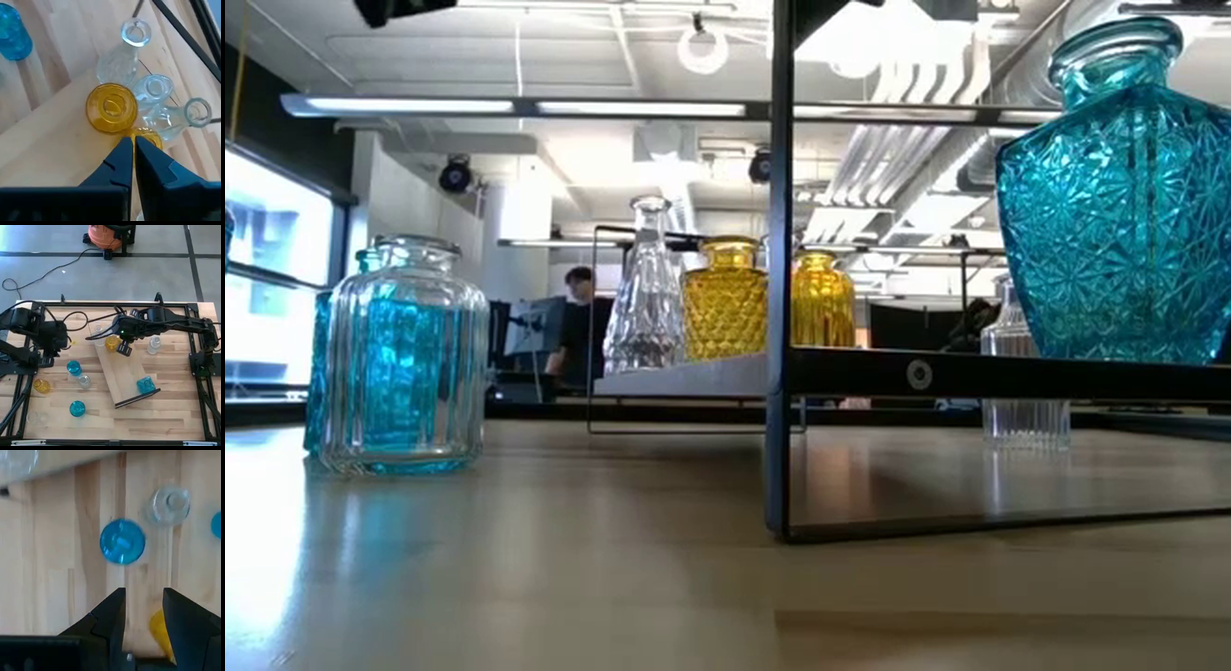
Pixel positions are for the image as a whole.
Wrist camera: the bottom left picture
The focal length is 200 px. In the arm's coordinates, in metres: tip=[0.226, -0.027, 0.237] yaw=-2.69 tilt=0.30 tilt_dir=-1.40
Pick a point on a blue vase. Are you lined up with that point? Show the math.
Blue vase: at (122, 541)
Spot straight below the gripper: (123, 564)
Offset right in the picture ≈ -0.007 m
Offset up in the picture ≈ 0.037 m
Picture right, in the arm's axes = (cos(yaw), sin(yaw)) = (cos(-2.69), sin(-2.69)) = (-0.900, -0.436)
Picture up, in the arm's axes = (-sin(yaw), cos(yaw)) = (0.436, -0.900)
Move = offset right * picture right + offset up * picture up = -0.007 * (-0.900, -0.436) + 0.037 * (0.436, -0.900) = (0.022, -0.030) m
New position = tip + move = (0.226, -0.027) + (0.022, -0.030) = (0.248, -0.057) m
Length of the move = sqrt(0.022^2 + (-0.030)^2) = 0.037 m
Lined up (within 0.02 m)? 0.037 >= 0.02, so no
